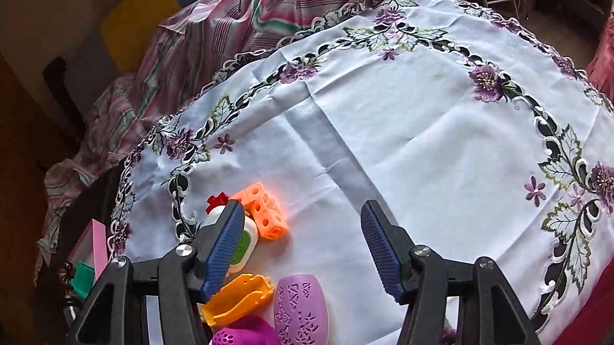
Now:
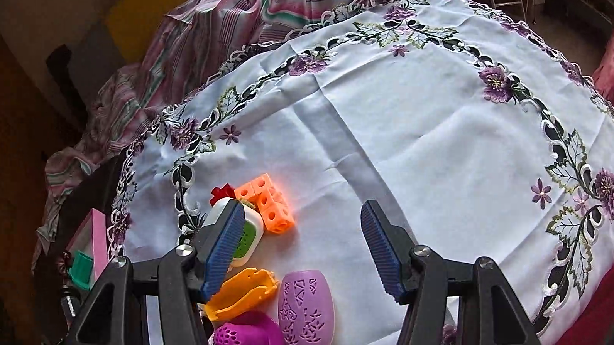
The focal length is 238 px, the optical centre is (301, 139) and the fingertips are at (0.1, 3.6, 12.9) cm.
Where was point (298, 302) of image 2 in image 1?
[292, 306]
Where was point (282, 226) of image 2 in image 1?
[275, 232]
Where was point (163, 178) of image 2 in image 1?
[160, 188]
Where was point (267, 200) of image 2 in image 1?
[260, 207]
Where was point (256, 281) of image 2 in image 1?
[251, 286]
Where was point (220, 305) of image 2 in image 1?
[218, 310]
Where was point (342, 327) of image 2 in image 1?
[337, 329]
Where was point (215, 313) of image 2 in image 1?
[213, 318]
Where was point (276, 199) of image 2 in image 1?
[269, 206]
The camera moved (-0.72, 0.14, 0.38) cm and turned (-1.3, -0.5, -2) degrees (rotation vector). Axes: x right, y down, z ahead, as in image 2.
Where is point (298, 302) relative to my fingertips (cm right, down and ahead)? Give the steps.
Same point in image 1: (292, 306)
Lens distortion: too large to triangulate
Depth by eye ≈ 14.1 cm
Right of the camera ≈ -0.2 cm
Down from the camera ≈ 11.7 cm
Offset = (right, down, depth) - fingertips = (-0.2, 11.7, 14.1) - (0.1, 3.6, 12.9) = (-0.3, 8.1, 1.2) cm
Between the fingers? no
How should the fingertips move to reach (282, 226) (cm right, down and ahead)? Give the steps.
Same point in image 1: (275, 232)
Lens distortion: small
Corrected for the turn = (275, 232) rotated by (1.3, 0.5, 2) degrees = (274, 225)
Shift in x = 274 - 282 = -8 px, too small to triangulate
Depth by eye ≈ 20.6 cm
Right of the camera ≈ -1.8 cm
Down from the camera ≈ 7.9 cm
Offset = (right, down, depth) - fingertips = (-1.8, 7.9, 20.6) - (0.1, 3.6, 12.9) = (-1.9, 4.3, 7.7) cm
Between the fingers? no
